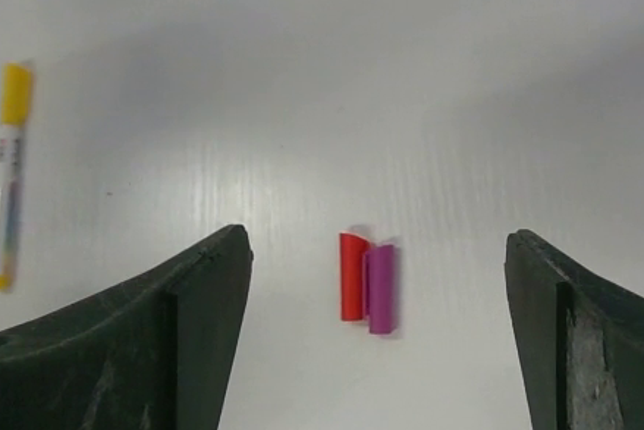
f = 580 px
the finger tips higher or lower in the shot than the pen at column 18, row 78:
lower
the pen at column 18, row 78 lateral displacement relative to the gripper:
left by 0.240 m
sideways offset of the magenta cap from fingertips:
left by 0.006 m
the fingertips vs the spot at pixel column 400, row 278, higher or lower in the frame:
higher
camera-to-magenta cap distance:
0.275 m
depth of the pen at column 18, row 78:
0.363 m
